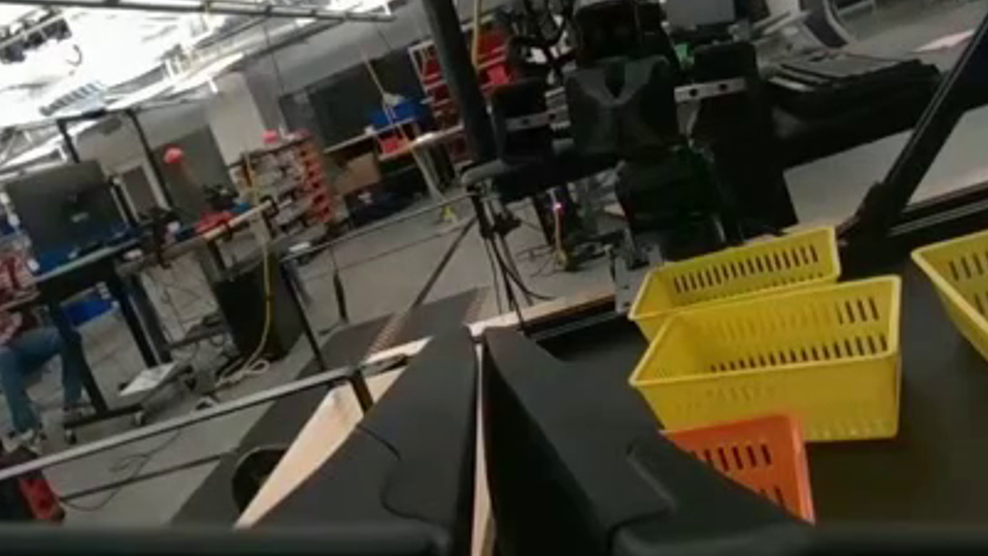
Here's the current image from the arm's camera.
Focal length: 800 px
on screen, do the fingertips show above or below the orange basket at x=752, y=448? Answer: above
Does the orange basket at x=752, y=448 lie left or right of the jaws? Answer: right
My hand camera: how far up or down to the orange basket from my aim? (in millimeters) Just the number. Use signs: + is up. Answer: -198
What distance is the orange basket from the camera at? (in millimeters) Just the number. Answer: 414
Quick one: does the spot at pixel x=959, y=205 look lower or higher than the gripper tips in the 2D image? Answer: higher
